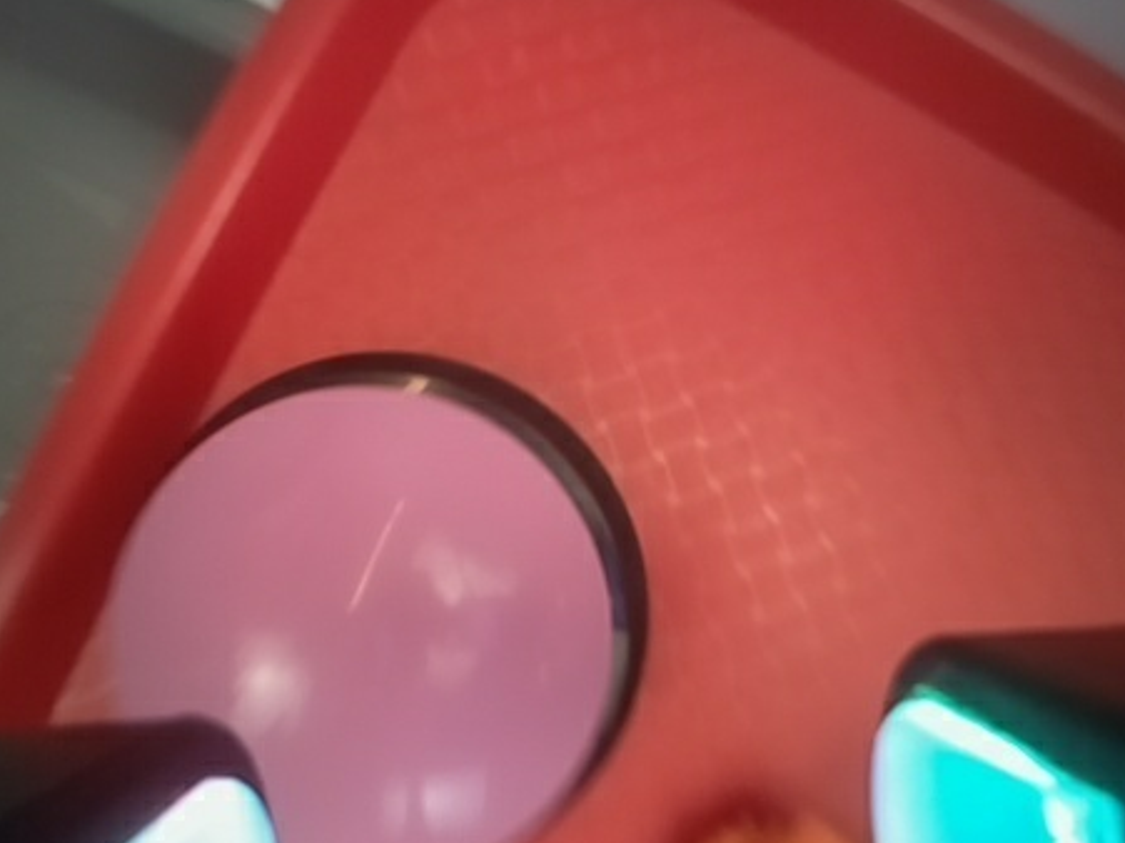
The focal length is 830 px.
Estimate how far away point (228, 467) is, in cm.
11.1
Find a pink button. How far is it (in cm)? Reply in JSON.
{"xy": [362, 612], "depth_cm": 11.1}
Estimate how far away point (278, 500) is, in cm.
11.1
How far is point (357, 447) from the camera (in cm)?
11.3
